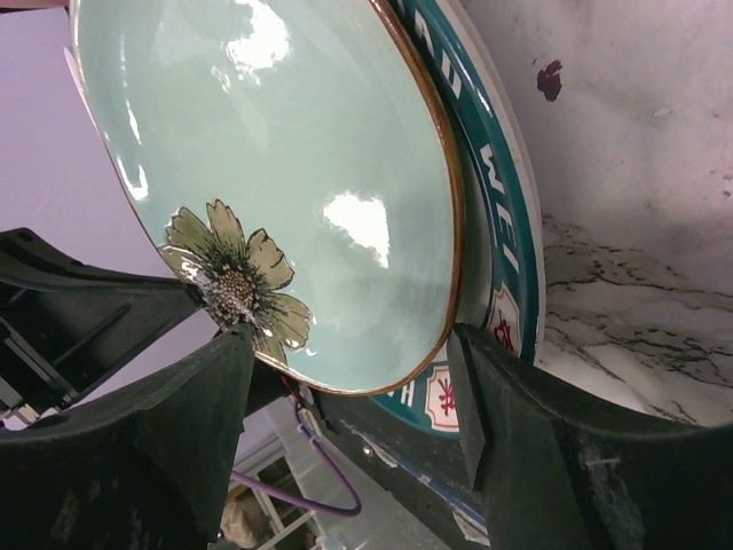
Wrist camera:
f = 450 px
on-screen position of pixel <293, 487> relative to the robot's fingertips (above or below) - below
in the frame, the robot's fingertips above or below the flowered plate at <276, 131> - below
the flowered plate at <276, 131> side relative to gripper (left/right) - left
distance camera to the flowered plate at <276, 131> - 7 inches
